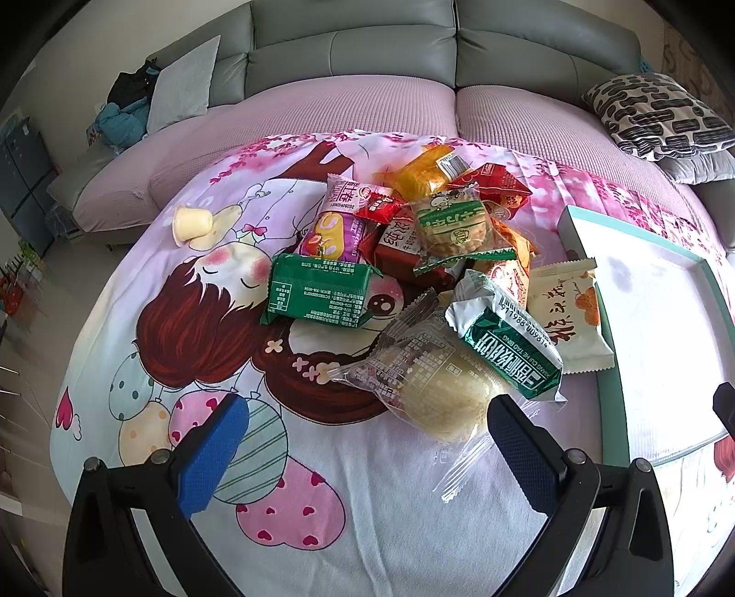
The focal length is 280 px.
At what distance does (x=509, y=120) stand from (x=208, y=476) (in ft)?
2.055

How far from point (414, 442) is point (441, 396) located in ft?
0.148

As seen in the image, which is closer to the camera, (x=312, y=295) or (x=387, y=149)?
(x=312, y=295)

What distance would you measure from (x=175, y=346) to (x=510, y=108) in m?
0.712

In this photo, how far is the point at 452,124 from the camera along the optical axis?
45.4cm

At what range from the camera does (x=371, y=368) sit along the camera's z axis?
0.460ft

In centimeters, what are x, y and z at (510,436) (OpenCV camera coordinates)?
(5.3, 4.4, 8.7)

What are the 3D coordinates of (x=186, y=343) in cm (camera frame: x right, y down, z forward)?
(-14.3, 2.1, 19.2)

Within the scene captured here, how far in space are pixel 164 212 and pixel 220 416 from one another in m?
0.362

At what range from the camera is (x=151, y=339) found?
0.193 m

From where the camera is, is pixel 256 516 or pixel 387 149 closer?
pixel 256 516

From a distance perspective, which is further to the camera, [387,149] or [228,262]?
[387,149]

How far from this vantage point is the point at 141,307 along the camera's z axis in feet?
0.704

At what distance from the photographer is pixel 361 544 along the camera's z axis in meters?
0.119

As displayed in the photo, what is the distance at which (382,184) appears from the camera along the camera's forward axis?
26.6cm

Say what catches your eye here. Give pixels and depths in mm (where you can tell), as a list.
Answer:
- green-and-silver packet (510, 345): 112 mm
- cartoon-print cloth (349, 515): 129 mm
- small yellow jelly cup (192, 223): 242 mm
- clear-wrapped round cake (441, 391)

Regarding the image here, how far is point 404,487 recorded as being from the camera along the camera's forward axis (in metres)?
0.137

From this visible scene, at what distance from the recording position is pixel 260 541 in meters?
0.119
